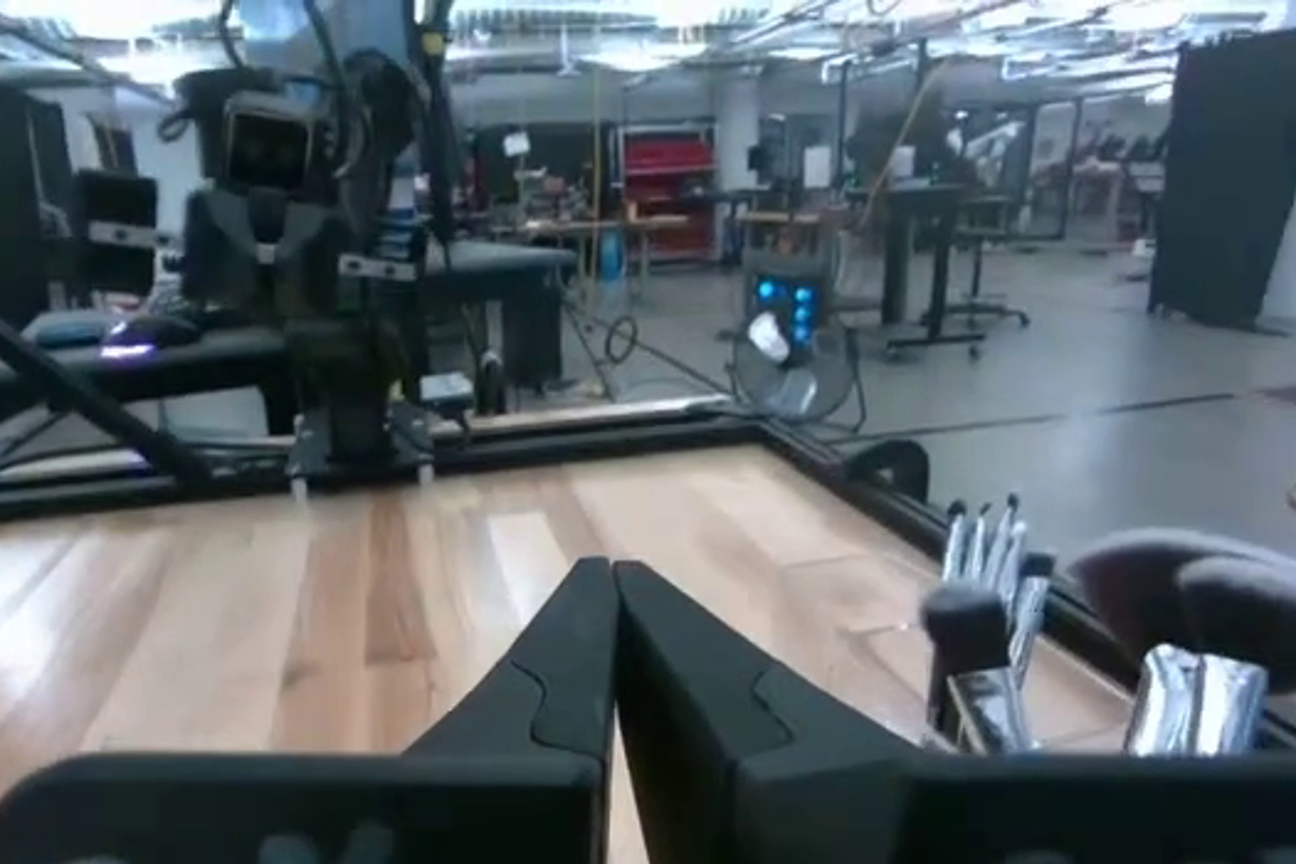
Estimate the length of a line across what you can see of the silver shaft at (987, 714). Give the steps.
True size ~ 1.7 cm
Edge pixels: (962, 721), (1024, 705)
Size in the image = sqrt((1024 - 962)**2 + (721 - 705)**2) = 64 px
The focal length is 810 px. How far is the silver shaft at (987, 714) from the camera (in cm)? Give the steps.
Distance from the camera = focal length * true size / size in the image = 810 * 1.7 / 64 = 21.5 cm
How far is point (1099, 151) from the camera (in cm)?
434.4
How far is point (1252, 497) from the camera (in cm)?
248.7
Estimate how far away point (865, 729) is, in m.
0.062
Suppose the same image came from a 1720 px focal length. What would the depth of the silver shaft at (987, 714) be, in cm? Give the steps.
Distance from the camera = focal length * true size / size in the image = 1720 * 1.7 / 64 = 45.7 cm
